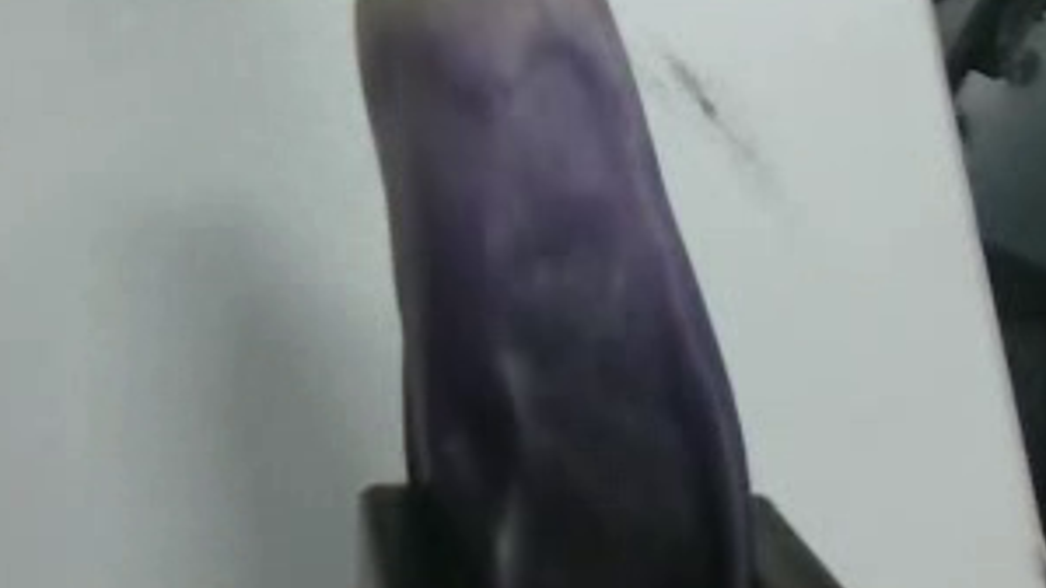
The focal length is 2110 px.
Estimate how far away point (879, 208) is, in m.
0.279
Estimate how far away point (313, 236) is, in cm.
27.6
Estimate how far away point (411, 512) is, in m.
0.164
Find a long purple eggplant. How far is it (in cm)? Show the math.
Pixel: (571, 421)
Edge pixels: (408, 363), (707, 325)
Size in pixels = √((707 − 408)² + (363 − 325)²) = 301 px
Real size ≈ 2.3 cm
Distance from the camera = focal length × real size ÷ size in pixels = 2110 × 2.3 ÷ 301 = 16.1 cm
